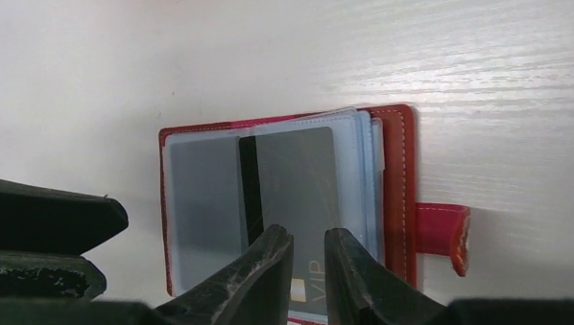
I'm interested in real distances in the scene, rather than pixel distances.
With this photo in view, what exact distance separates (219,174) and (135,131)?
8.7cm

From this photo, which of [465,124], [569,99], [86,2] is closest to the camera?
[569,99]

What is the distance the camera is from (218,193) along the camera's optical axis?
22.5cm

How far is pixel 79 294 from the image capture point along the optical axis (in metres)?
0.141

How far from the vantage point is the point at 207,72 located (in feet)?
0.782

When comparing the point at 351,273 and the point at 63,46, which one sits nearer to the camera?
the point at 351,273

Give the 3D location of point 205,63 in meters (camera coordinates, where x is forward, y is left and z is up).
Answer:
(0.239, 0.045, 0.055)

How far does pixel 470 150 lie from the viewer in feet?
0.515

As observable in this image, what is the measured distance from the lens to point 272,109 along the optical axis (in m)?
0.212

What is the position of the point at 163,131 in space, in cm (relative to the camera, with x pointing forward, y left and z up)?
(26.1, 7.5, 1.9)

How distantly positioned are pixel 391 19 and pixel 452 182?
73mm

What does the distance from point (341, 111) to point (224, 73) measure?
7.8cm

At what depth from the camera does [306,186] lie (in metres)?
0.189

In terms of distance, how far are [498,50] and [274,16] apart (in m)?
0.108

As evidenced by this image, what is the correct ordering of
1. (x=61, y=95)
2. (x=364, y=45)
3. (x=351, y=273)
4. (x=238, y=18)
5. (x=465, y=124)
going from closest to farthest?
(x=351, y=273), (x=465, y=124), (x=364, y=45), (x=238, y=18), (x=61, y=95)

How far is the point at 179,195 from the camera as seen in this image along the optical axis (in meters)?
0.244

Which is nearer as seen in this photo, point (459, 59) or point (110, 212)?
point (459, 59)

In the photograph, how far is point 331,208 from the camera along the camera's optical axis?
0.596 ft

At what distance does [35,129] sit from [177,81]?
17.7 centimetres

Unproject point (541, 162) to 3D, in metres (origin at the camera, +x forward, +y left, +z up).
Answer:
(0.143, -0.092, 0.000)

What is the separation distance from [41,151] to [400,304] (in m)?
0.358

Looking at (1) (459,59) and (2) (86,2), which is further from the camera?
(2) (86,2)

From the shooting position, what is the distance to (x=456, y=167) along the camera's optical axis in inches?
6.31
